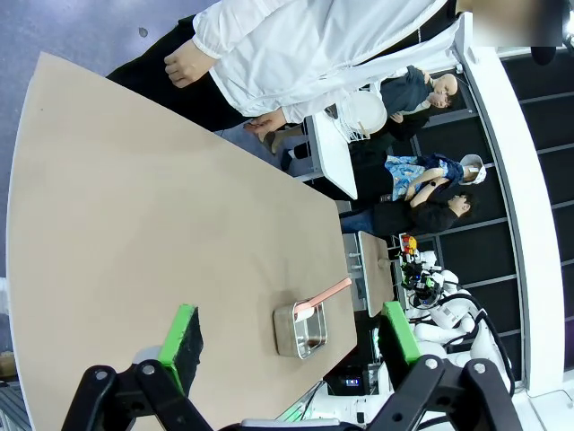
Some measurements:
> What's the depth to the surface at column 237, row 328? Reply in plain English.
The depth is 1.8 feet.
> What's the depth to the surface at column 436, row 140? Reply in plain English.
The depth is 14.4 feet.
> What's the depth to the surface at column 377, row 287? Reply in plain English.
The depth is 7.4 feet.
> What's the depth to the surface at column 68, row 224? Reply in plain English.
The depth is 1.0 feet.
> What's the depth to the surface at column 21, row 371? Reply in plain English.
The depth is 0.7 feet.
